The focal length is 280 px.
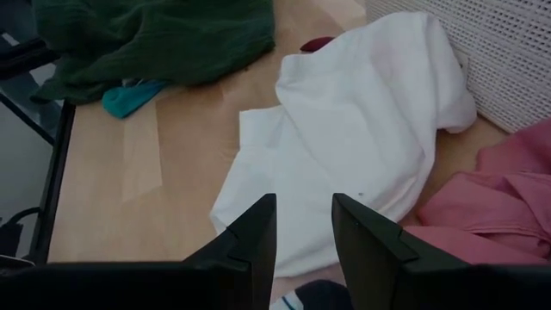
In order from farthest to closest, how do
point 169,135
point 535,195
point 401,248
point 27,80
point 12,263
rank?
point 27,80
point 169,135
point 12,263
point 535,195
point 401,248

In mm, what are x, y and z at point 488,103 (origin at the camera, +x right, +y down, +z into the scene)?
(177, -44, 232)

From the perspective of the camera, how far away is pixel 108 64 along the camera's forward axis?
346 mm

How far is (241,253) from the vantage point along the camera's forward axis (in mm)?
62

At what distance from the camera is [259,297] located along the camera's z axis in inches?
2.78

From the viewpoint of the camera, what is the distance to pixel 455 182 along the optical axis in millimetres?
194

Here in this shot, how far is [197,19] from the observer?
0.36m

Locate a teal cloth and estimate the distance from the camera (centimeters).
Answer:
(133,95), 36.0 centimeters

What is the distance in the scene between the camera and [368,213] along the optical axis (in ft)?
0.28

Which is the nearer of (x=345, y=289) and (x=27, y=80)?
(x=345, y=289)

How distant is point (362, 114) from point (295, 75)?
71 millimetres

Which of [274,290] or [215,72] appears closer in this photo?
[274,290]

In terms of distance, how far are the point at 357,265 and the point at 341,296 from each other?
11.1cm

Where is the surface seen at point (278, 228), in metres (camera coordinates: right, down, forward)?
(0.001, 0.052, 0.200)

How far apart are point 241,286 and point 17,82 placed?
0.71 m

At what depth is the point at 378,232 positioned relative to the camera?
0.07m

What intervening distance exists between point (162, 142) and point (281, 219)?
18.4 centimetres

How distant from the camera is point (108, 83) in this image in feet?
1.21

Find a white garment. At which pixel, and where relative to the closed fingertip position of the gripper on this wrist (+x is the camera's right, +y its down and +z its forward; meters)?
[345, 129], offset (0.042, -0.039, 0.108)
